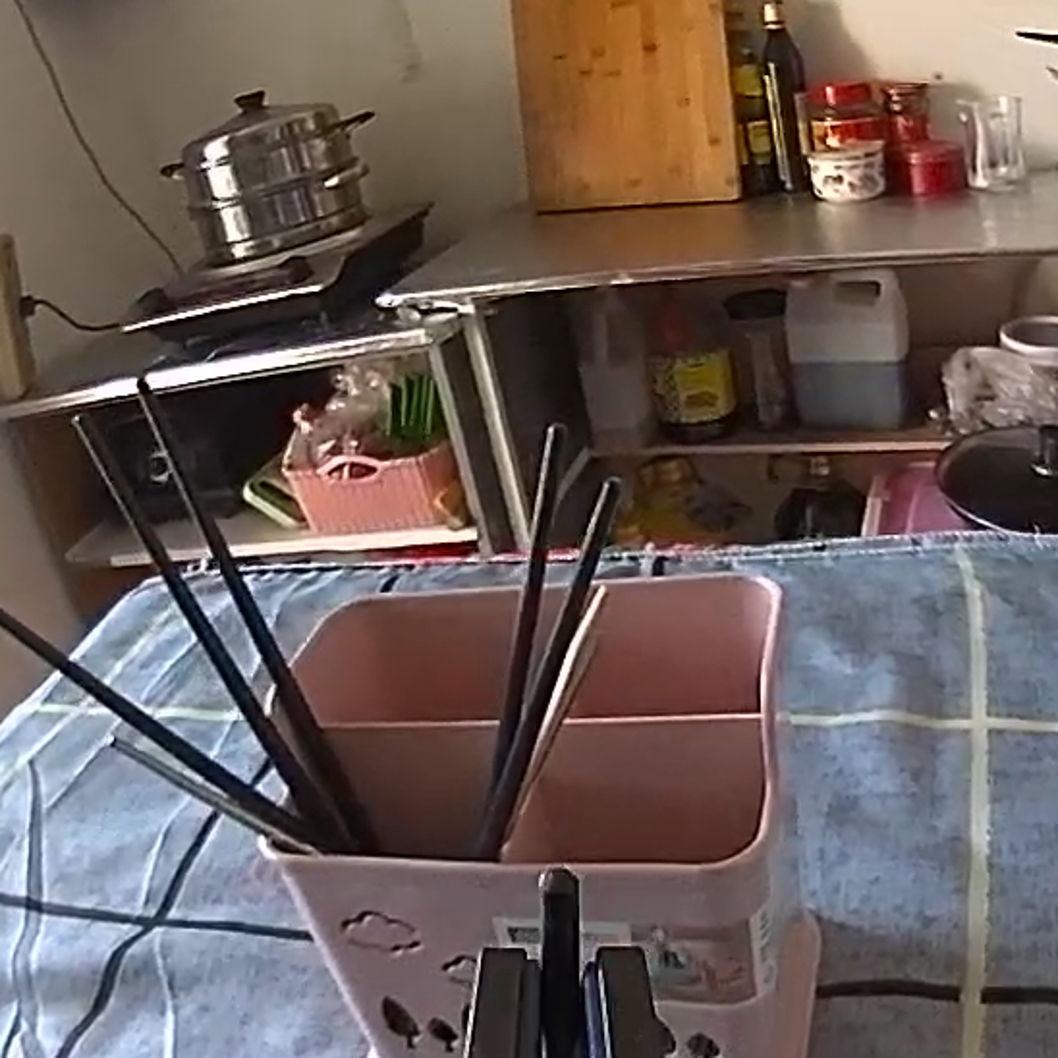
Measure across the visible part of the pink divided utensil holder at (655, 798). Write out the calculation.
Real size: about 14.3 cm
Opposite edges: (279, 867), (790, 844)
Size in the image = sqrt((790 - 279)^2 + (867 - 844)^2) = 512 px
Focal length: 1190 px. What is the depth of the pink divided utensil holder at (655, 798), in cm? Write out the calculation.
Depth = focal length * real size / size in the image = 1190 * 14.3 / 512 = 33.2 cm
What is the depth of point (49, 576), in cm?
169.4
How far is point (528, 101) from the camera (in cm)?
154.5
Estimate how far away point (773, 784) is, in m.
0.313
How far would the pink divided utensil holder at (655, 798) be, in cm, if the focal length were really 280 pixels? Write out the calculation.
Depth = focal length * real size / size in the image = 280 * 14.3 / 512 = 7.8 cm
